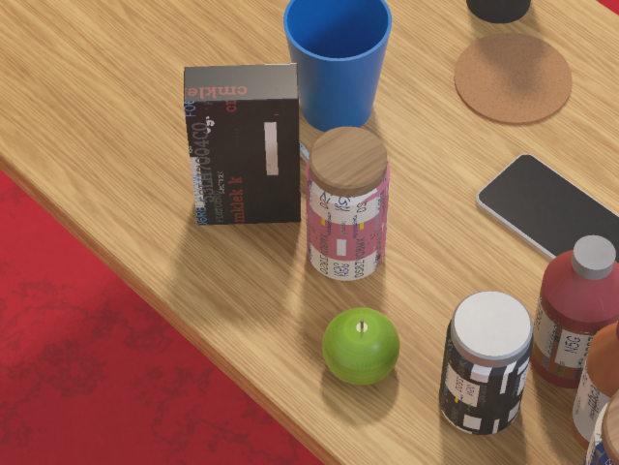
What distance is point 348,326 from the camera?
3.884ft

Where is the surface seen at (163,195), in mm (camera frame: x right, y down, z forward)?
(-123, -32, 1323)

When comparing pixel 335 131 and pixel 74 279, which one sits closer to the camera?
pixel 335 131

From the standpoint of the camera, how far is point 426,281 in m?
1.271

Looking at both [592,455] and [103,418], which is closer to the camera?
[592,455]

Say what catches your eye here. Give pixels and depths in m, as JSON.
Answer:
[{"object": "jar", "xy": [346, 202], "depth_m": 1.180}, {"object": "box", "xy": [244, 142], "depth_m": 1.215}]

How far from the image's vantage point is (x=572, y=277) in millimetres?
1128

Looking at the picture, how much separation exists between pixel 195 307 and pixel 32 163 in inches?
8.18

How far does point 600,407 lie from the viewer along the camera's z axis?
1.126 metres

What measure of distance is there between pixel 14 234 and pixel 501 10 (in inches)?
36.42

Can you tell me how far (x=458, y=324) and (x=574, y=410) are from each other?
0.131 meters

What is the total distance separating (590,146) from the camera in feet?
4.428

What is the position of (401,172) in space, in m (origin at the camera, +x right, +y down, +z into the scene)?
(0.079, -0.051, 1.335)

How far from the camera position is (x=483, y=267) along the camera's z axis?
1.279 meters

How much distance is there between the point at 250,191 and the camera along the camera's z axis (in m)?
1.267

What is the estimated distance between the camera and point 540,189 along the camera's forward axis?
131.4cm

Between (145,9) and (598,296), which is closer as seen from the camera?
(598,296)

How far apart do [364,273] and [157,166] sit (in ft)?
0.695
